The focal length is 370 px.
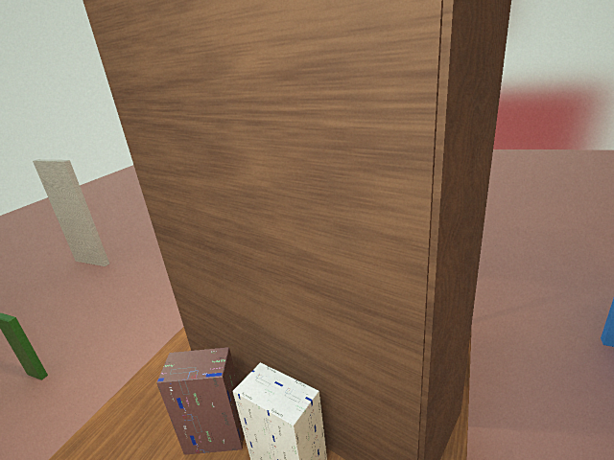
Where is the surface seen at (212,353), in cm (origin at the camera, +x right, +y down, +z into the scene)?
(-14.5, 19.0, 56.8)

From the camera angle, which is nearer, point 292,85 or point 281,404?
point 292,85

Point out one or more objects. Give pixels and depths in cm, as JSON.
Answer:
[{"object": "box", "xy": [202, 400], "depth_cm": 54.3}]

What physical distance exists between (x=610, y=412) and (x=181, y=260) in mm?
1644

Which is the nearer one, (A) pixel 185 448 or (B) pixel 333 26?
(B) pixel 333 26

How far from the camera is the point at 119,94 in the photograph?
536mm

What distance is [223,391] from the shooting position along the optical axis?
0.536 metres

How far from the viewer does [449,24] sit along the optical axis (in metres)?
0.251

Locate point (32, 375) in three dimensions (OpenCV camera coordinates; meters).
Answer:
(-1.341, 0.709, 1.801)

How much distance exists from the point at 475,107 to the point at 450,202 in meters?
0.090

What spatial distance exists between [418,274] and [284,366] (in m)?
0.308

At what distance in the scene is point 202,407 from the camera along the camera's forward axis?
1.805ft

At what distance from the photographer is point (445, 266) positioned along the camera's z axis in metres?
0.360

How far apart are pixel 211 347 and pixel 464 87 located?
0.608 metres

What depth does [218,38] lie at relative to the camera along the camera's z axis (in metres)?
0.378

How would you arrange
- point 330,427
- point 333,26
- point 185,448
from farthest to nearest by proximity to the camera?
point 185,448
point 330,427
point 333,26

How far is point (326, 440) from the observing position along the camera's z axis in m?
0.576

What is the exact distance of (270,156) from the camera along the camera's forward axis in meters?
0.401
